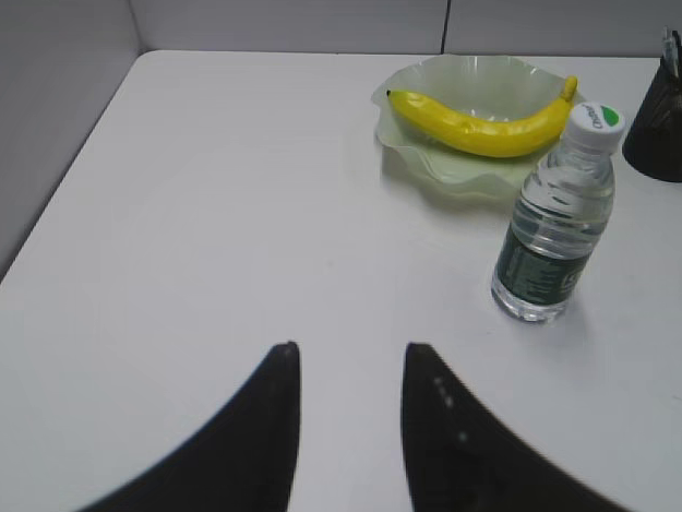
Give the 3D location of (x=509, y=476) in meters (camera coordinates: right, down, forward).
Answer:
(0.022, 0.028, 0.071)

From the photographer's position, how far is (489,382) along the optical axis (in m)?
0.39

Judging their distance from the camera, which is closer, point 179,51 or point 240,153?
point 240,153

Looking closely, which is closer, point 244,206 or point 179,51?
point 244,206

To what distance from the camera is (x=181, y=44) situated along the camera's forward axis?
706mm

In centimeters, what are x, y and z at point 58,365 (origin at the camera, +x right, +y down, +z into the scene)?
(-20.8, 8.0, 40.1)

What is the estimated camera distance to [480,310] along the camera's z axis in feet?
1.41

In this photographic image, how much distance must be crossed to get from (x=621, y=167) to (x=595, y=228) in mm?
244

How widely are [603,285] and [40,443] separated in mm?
435

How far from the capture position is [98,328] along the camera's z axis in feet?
1.38

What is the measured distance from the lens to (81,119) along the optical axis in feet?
1.88

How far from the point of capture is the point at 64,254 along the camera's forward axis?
0.47 meters

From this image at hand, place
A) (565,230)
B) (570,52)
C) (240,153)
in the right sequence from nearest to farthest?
(565,230) → (240,153) → (570,52)

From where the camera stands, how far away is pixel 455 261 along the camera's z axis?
46.3 centimetres

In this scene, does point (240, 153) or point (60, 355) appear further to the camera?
point (240, 153)

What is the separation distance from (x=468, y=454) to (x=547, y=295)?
343 millimetres

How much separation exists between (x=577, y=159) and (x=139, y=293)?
13.45 inches

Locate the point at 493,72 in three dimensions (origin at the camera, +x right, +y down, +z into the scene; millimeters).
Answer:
(168, -202, 588)

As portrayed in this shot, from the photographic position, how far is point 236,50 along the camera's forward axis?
708 mm

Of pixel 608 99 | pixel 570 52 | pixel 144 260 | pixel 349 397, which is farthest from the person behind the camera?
pixel 570 52

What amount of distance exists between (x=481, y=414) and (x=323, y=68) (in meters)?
0.64

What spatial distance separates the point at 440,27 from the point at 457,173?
244mm

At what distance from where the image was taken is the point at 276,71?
2.204 ft
